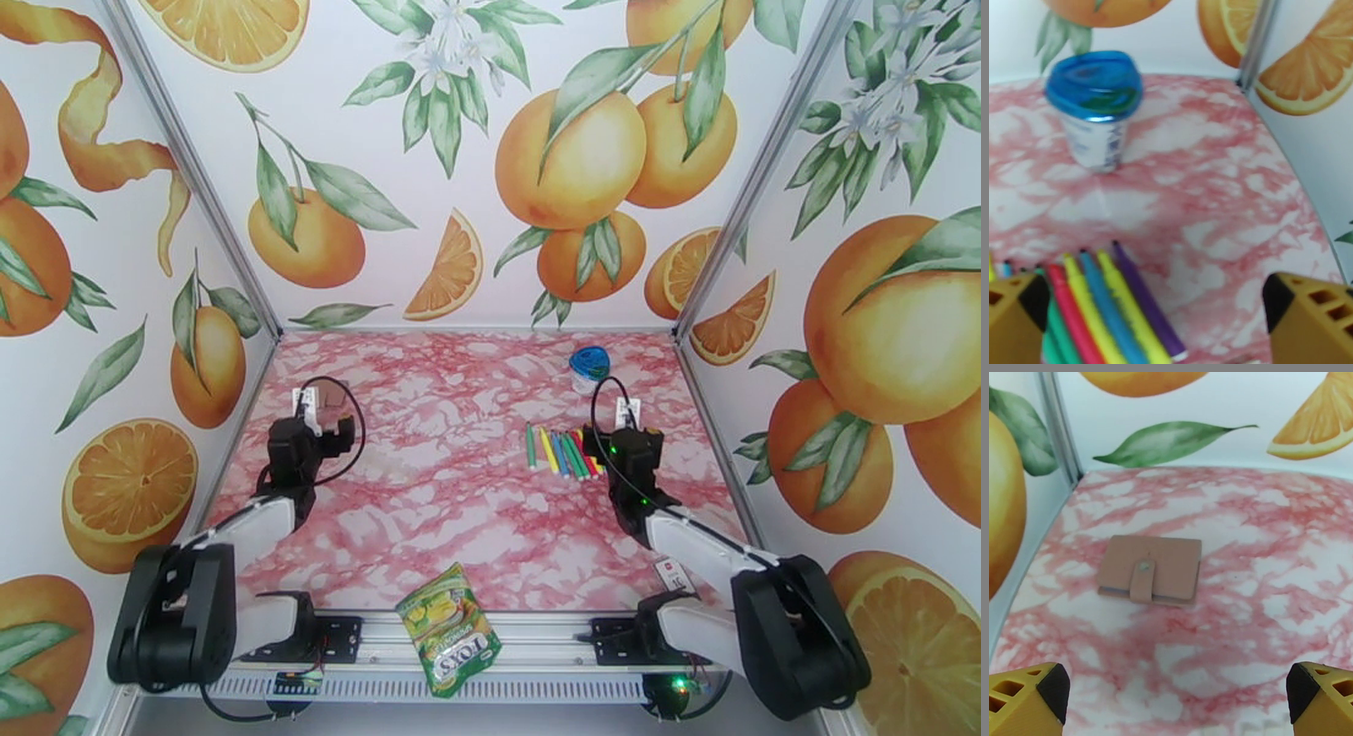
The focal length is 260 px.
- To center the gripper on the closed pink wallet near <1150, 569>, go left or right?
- left
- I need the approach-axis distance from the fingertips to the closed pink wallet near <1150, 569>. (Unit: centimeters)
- 16.0 centimetres
